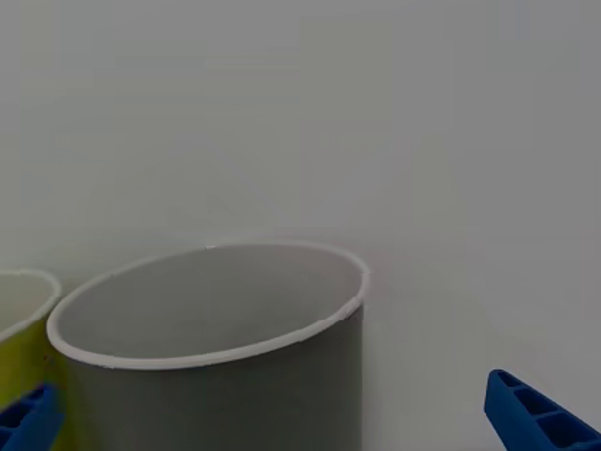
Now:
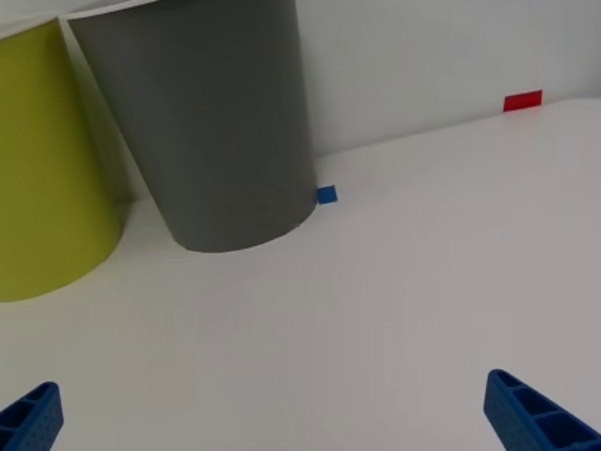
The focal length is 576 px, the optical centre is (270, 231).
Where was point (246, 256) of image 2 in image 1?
out of view
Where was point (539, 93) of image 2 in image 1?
out of view
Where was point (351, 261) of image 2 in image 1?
out of view
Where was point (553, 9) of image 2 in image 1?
out of view
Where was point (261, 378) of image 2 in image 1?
out of view
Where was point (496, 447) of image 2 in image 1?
out of view
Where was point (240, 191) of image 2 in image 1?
out of view
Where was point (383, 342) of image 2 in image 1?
out of view
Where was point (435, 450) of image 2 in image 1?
out of view
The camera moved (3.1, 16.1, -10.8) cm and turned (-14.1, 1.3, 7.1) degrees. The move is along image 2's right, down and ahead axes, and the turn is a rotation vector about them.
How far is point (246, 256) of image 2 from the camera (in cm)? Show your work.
In image 1: out of view, so can't triangulate
Estimated depth ≈ 51.7 cm
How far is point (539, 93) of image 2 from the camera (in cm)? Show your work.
In image 1: out of view, so can't triangulate
Estimated depth ≈ 65.3 cm
